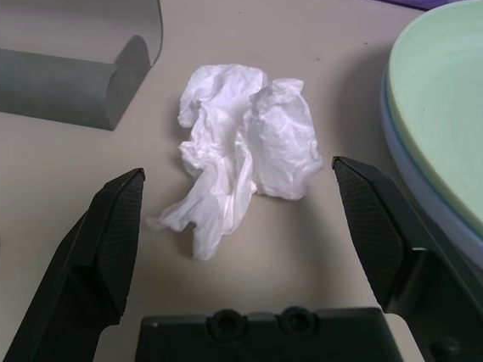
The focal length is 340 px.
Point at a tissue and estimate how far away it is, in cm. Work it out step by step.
Pixel: (253, 143)
Endpoints: (181, 152), (307, 183)
Size in pixels = sqrt((307 - 181)**2 + (183 - 152)**2) = 130 px
Actual size ~ 5.5 cm
Depth = focal length * actual size / size in pixels = 340 * 5.5 / 130 = 14.4 cm
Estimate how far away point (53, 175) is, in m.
0.154
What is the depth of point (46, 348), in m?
0.064
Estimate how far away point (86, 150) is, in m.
0.164
